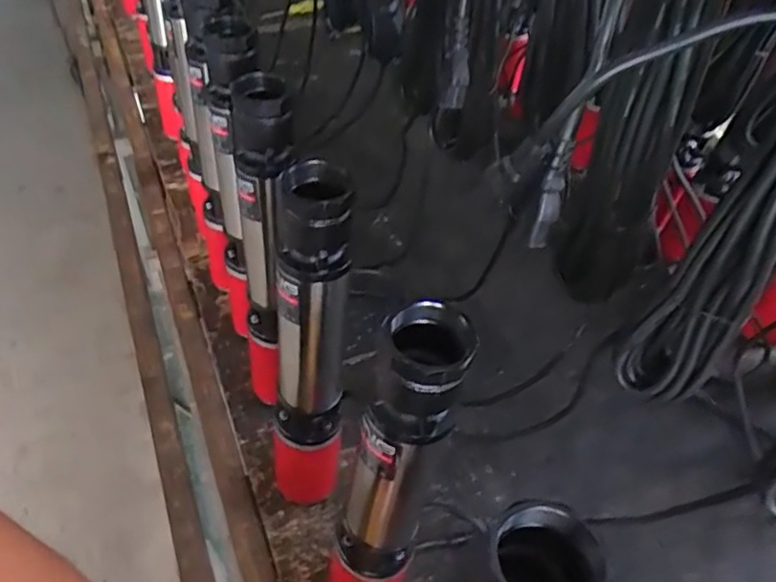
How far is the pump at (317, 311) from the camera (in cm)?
59.5
